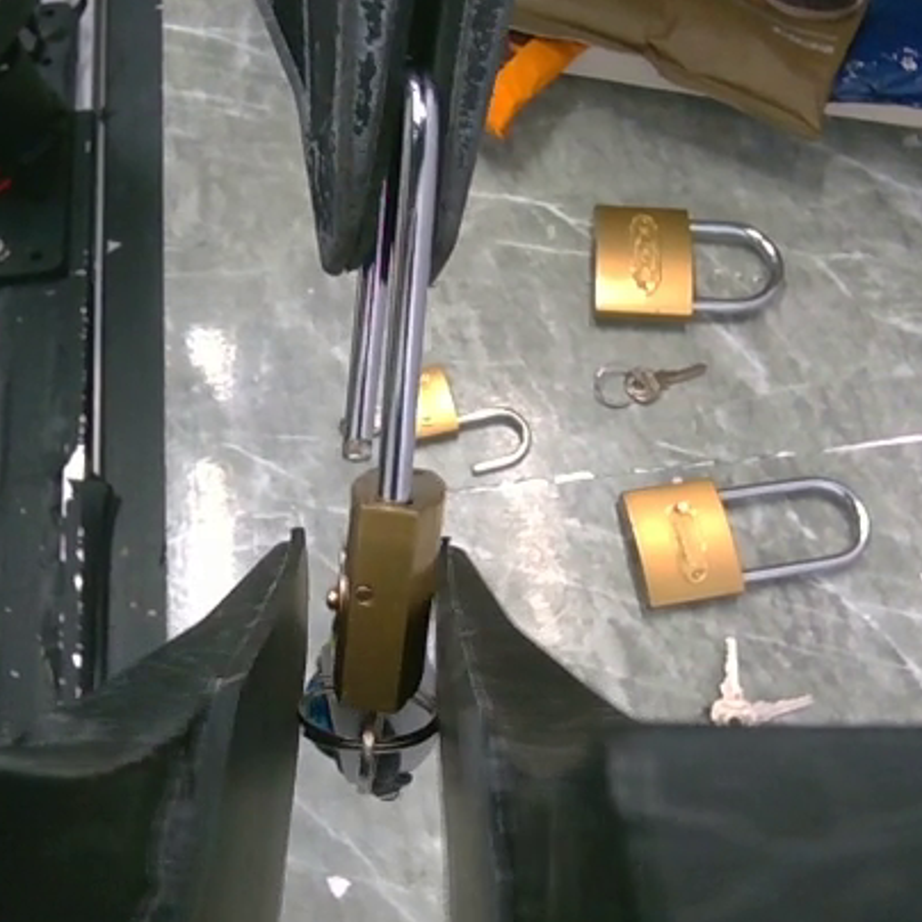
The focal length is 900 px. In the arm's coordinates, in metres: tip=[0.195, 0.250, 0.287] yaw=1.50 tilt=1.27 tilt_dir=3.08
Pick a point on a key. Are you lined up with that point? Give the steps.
Key: pixel (377, 733)
Going straight down, the gripper lands at: (370, 569)
Offset right in the picture ≈ 0.003 m
Offset up in the picture ≈ -0.028 m
Picture right, in the arm's axes = (cos(yaw), sin(yaw)) = (cos(1.50), sin(1.50)) = (0.071, 0.997)
Picture up, in the arm's axes = (-sin(yaw), cos(yaw)) = (-0.997, 0.071)
Move = offset right × picture right + offset up × picture up = 0.003 × (0.071, 0.997) + (-0.028) × (-0.997, 0.071) = (0.028, 0.001) m
Goal = tip + move = (0.195, 0.250) + (0.028, 0.001) = (0.223, 0.251) m
Length of the move = √(0.028² + 0.001²) = 0.028 m
Lined up (within 0.02 m)? 0.028 ≥ 0.02, so no
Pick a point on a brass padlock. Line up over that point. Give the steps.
Brass padlock: pixel (395, 578)
Going straight down, the gripper lands at: (370, 569)
Offset right in the picture ≈ 0.006 m
Offset up in the picture ≈ -0.011 m
Picture right, in the arm's axes = (cos(yaw), sin(yaw)) = (cos(1.50), sin(1.50)) = (0.071, 0.997)
Picture up, in the arm's axes = (-sin(yaw), cos(yaw)) = (-0.997, 0.071)
Move = offset right × picture right + offset up × picture up = 0.006 × (0.071, 0.997) + (-0.011) × (-0.997, 0.071) = (0.011, 0.005) m
Goal = tip + move = (0.195, 0.250) + (0.011, 0.005) = (0.206, 0.255) m
Length of the move = √(0.011² + 0.005²) = 0.012 m
Lined up already (within 0.02 m)? 0.012 < 0.02, so yes
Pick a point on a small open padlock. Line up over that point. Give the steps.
Small open padlock: pixel (453, 418)
Going straight down, the gripper lands at: (370, 569)
Offset right in the picture ≈ 0.020 m
Offset up in the picture ≈ 0.150 m
Picture right, in the arm's axes = (cos(yaw), sin(yaw)) = (cos(1.50), sin(1.50)) = (0.071, 0.997)
Picture up, in the arm's axes = (-sin(yaw), cos(yaw)) = (-0.997, 0.071)
Move = offset right × picture right + offset up × picture up = 0.020 × (0.071, 0.997) + 0.150 × (-0.997, 0.071) = (-0.148, 0.031) m
Goal = tip + move = (0.195, 0.250) + (-0.148, 0.031) = (0.047, 0.281) m
Length of the move = √((-0.148)² + 0.031²) = 0.151 m
Lined up already (within 0.02 m)? 0.151 ≥ 0.02, so no
